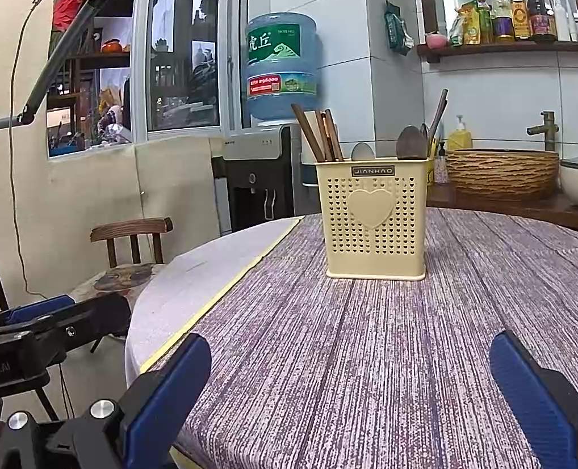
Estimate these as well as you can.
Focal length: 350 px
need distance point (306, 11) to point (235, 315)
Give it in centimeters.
126.7 cm

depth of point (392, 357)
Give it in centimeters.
27.8 cm

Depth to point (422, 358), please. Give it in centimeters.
26.7 cm

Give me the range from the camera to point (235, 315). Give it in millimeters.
391 mm

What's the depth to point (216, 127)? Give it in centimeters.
130.9 cm

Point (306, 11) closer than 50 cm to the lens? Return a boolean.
false

